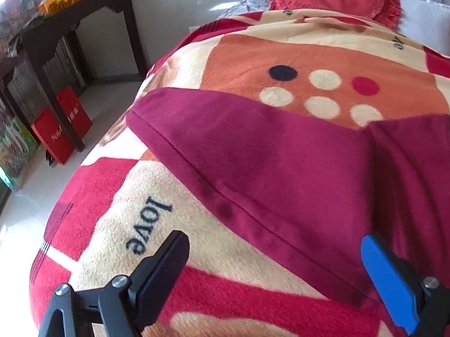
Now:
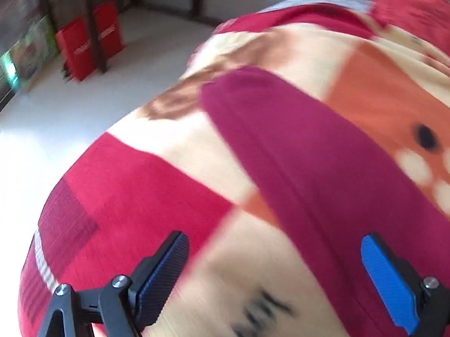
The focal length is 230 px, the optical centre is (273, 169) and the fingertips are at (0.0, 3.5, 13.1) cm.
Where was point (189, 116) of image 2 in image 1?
[121, 133]
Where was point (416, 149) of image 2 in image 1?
[275, 84]
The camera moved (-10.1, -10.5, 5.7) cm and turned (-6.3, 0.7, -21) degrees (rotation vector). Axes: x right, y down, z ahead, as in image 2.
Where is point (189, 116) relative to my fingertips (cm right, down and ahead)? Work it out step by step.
Match in image 1: (121, 133)
Lens distortion: too large to triangulate
Depth ~ 19.4 cm
Right of the camera ~ -7.6 cm
Down from the camera ~ -4.8 cm
Offset = (right, down, depth) - fingertips = (-7.6, -4.8, 19.4) - (0.0, 3.5, 13.1) = (-7.6, -8.3, 6.3) cm
Is that point where the fingertips would close? no
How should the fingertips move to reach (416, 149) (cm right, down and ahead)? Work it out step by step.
Match in image 1: (275, 84)
Lens distortion: too large to triangulate
Depth ~ 19.6 cm
Right of the camera ~ 14.1 cm
Down from the camera ~ -2.0 cm
Offset = (right, down, depth) - fingertips = (14.1, -2.0, 19.6) - (0.0, 3.5, 13.1) = (14.1, -5.5, 6.5) cm
Is that point where the fingertips would close? no
